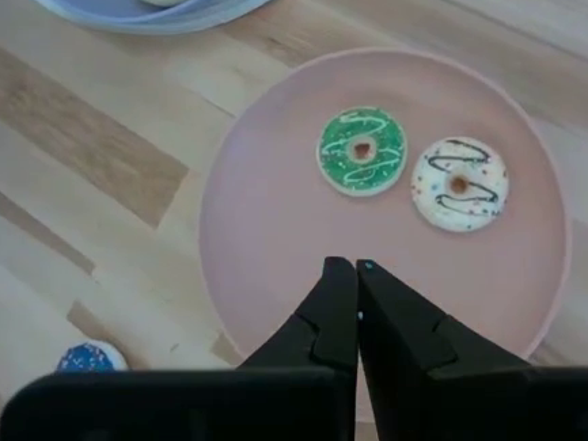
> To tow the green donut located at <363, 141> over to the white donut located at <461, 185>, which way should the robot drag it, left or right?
Right
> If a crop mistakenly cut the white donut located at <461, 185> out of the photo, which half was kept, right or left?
Left
